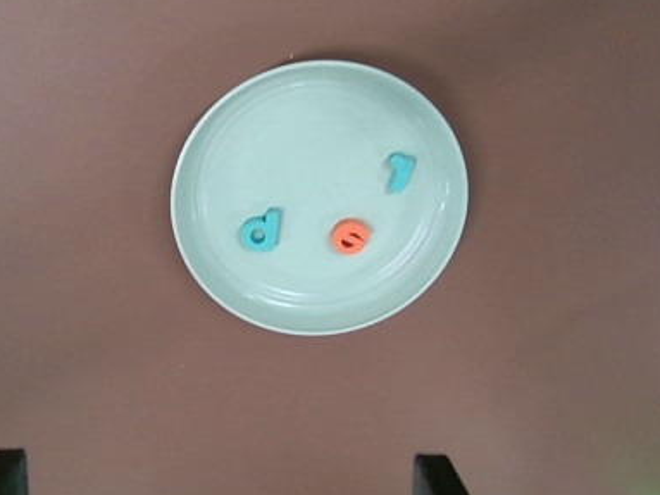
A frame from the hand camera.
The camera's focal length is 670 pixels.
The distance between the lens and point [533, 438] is twenty-three inches.
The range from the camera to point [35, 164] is seventeen inches.
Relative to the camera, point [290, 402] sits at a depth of twenty-one inches.
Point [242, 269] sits nineteen inches from the camera.
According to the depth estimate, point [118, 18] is sixteen inches from the camera.
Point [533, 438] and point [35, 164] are eighteen inches apart.
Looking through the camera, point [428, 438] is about twenty-two inches away.
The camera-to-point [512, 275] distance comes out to twenty inches.
